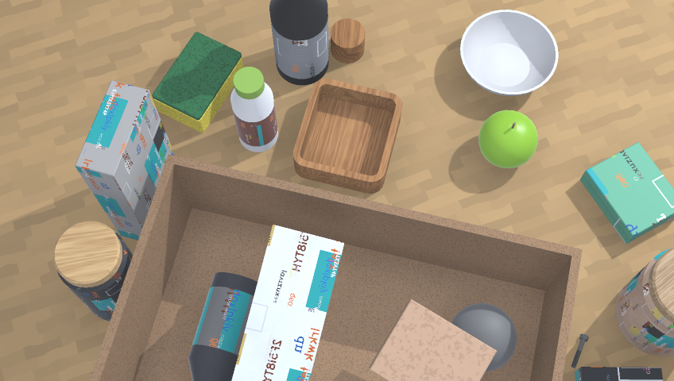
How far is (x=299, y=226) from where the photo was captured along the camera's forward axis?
3.124ft

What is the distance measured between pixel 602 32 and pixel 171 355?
0.612 metres

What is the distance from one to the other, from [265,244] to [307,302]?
0.524 feet

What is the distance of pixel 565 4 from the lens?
108.3 centimetres

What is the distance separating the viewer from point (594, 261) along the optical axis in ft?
3.158

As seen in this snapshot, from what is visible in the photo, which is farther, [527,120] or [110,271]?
[527,120]

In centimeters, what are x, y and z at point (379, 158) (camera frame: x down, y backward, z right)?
(-3.5, -100.4, 4.7)

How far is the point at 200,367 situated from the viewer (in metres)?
0.871

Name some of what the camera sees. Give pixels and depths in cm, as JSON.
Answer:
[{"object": "bowl", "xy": [509, 52], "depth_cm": 105.3}, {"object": "tray", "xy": [347, 136], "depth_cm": 101.4}]

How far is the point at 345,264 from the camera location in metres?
0.958

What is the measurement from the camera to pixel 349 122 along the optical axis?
102.1 cm

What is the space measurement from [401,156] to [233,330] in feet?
0.901

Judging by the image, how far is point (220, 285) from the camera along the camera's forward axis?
0.898 metres

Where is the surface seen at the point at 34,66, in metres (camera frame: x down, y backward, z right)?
(-0.143, -1.051, -0.348)

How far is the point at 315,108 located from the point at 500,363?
1.128 ft

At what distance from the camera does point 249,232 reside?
0.972 m

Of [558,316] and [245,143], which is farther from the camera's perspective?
[245,143]

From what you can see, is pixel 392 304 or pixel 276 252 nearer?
pixel 276 252
